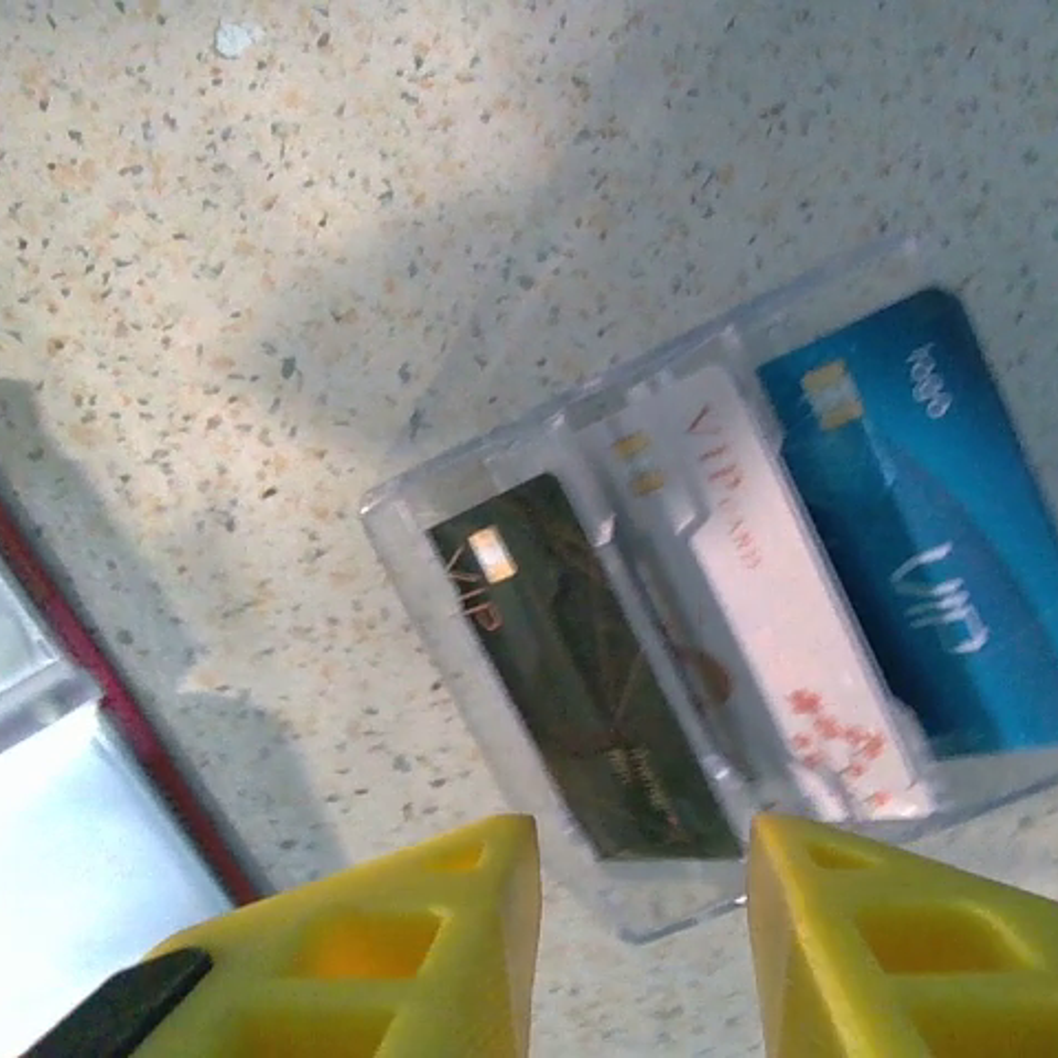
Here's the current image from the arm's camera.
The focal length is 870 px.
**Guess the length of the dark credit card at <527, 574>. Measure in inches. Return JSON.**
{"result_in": 3.3}

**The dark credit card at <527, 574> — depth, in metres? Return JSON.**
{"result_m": 0.169}

